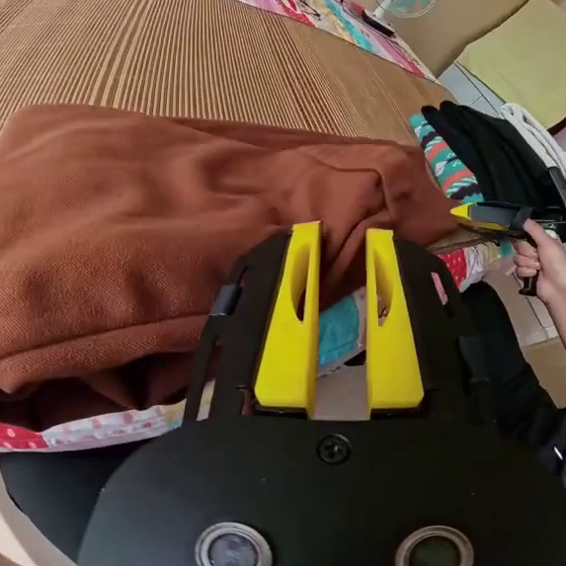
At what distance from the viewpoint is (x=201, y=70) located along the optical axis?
16.58 inches

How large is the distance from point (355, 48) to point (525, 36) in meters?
2.08

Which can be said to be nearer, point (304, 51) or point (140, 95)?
point (140, 95)

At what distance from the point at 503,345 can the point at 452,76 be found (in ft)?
8.23

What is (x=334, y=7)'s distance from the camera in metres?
0.98

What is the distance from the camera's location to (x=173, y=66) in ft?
1.30

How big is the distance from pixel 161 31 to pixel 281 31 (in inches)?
16.10

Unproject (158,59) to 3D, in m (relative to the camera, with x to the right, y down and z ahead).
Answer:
(-0.257, -0.385, 0.384)

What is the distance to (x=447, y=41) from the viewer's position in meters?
1.48

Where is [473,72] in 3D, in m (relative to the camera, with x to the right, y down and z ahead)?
(1.589, -1.804, 1.532)

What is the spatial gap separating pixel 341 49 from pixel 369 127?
1.495 ft

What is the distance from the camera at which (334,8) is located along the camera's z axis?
97.3 cm

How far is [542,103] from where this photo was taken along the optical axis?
1.19 meters

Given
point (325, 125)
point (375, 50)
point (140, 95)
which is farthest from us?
point (375, 50)

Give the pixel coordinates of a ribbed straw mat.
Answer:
(116, 45)

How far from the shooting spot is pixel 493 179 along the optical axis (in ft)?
1.61

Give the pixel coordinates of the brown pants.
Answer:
(165, 243)

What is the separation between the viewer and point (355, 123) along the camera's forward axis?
0.57 metres

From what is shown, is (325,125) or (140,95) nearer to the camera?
(140,95)
